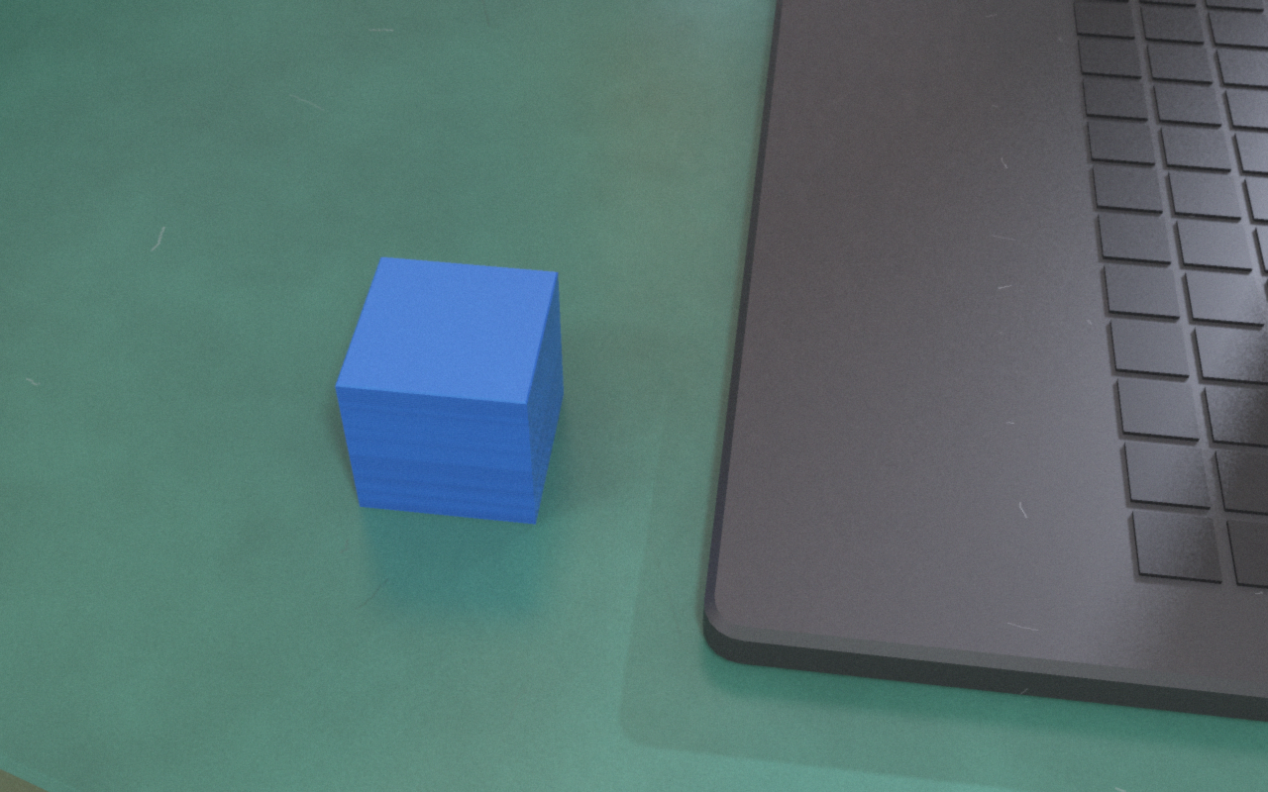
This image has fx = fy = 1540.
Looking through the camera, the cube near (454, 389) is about 30.6 cm away.
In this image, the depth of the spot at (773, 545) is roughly 31.3 cm.
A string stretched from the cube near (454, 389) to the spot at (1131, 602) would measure 14.0 cm.
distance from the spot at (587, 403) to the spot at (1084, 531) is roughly 11.3 cm
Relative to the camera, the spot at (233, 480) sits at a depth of 34.0 cm.
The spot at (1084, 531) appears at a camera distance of 31.6 cm.
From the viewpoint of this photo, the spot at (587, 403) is 35.6 cm away.
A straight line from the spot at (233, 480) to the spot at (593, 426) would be 8.1 cm long.
